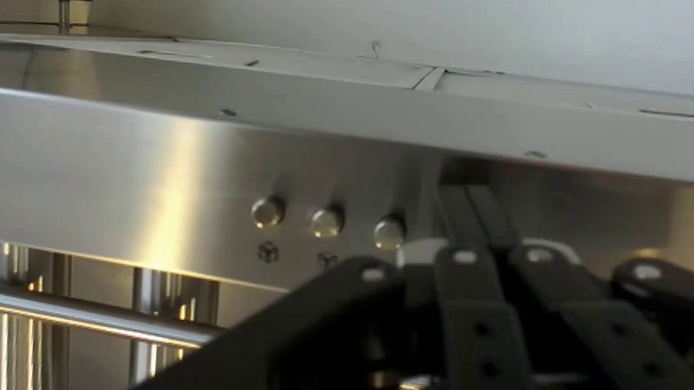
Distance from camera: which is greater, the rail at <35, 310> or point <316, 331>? rail at <35, 310>
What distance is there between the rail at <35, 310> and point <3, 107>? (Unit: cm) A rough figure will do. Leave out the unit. 8
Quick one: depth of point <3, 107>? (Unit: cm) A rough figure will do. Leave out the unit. 19
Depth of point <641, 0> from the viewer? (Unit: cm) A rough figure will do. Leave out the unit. 59
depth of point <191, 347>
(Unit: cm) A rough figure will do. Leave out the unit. 22
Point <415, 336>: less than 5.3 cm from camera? No.
